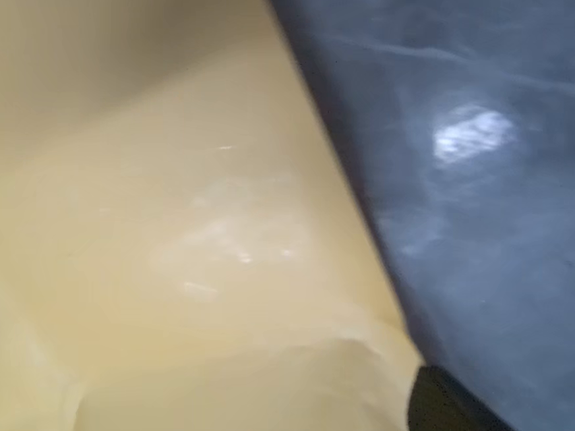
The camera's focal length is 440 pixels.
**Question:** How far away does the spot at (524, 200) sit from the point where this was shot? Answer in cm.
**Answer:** Approx. 13.5 centimeters.

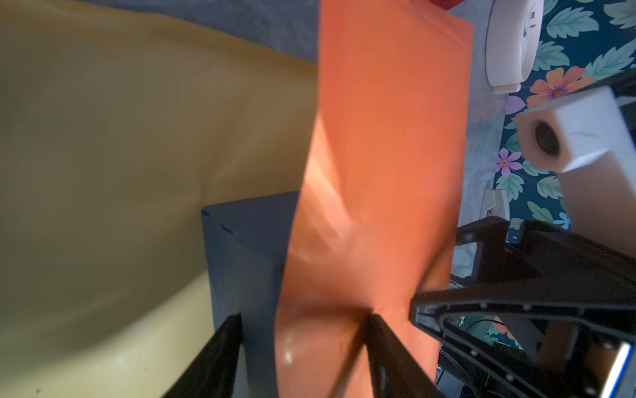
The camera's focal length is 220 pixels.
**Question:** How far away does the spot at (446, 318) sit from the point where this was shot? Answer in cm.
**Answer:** Approx. 11.8 centimeters.

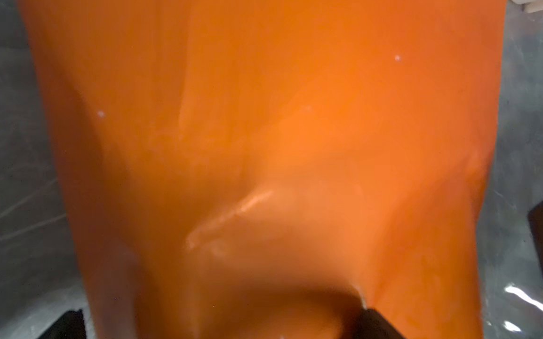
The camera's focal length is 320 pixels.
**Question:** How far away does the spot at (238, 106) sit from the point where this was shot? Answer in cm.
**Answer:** Approx. 6.3 centimeters.

